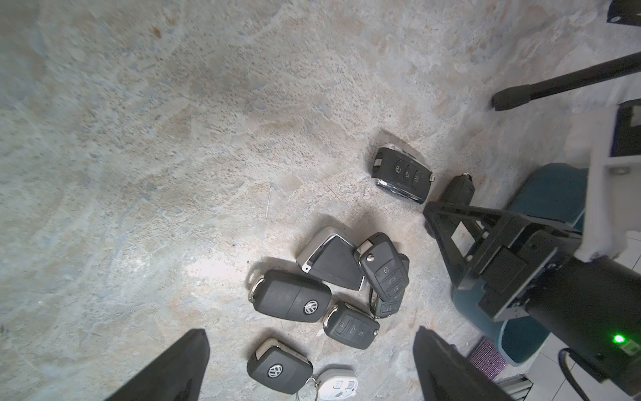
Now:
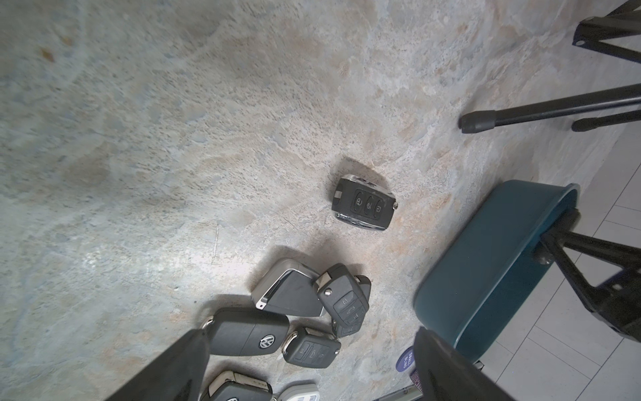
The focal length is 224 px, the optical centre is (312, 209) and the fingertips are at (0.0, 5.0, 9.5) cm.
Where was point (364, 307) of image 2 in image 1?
[404, 281]
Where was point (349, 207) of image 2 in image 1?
[388, 173]
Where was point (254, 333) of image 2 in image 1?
[300, 297]
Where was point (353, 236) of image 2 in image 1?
[389, 211]
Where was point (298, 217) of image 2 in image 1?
[340, 186]
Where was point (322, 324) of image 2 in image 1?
[360, 304]
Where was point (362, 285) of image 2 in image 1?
[401, 258]
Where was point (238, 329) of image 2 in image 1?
[285, 290]
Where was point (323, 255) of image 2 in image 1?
[361, 228]
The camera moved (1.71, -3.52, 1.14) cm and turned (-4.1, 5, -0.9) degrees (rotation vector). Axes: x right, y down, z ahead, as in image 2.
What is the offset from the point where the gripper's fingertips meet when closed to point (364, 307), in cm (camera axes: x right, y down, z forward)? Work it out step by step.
Same point in image 1: (404, 281)
Lens distortion: small
Corrected for the turn = (404, 281) rotated by (4.1, -5, 0.9) degrees = (379, 263)
Parallax in y = 263 − 307 = -44 px
Pixels from centre = 263 − 209 = 54 px
Depth = (focal length × move down − pixels from centre × move ahead) ÷ parallax = (224 × (-3.52) − 54 × 1.14) ÷ (-44) = (-788.48 − 61.56) ÷ (-44) = -850.04 ÷ (-44) = 19.3 cm
Right of the camera ≈ 4.6 cm
Down from the camera ≈ 7.9 cm
From the fingertips = (right, down, depth) − fingertips = (4.6, 7.9, 19.3) − (0.0, 5.0, 9.5) = (4.6, 2.9, 9.8) cm
Would closing now pinch that exact spot? no
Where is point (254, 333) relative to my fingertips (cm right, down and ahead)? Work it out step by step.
Same point in image 1: (300, 297)
Lens distortion: small
Corrected for the turn = (300, 297) rotated by (4.1, -5, 0.9) degrees = (280, 279)
Parallax in y = 279 − 333 = -54 px
Pixels from centre = 279 − 209 = 70 px
Depth = (focal length × move down − pixels from centre × move ahead) ÷ parallax = (224 × (-3.52) − 70 × 1.14) ÷ (-54) = (-788.48 − 79.8) ÷ (-54) = -868.28 ÷ (-54) = 16.1 cm
Right of the camera ≈ -4.1 cm
Down from the camera ≈ 8.3 cm
From the fingertips = (right, down, depth) − fingertips = (-4.1, 8.3, 16.1) − (0.0, 5.0, 9.5) = (-4.1, 3.3, 6.6) cm
Would closing now pinch that exact spot? no
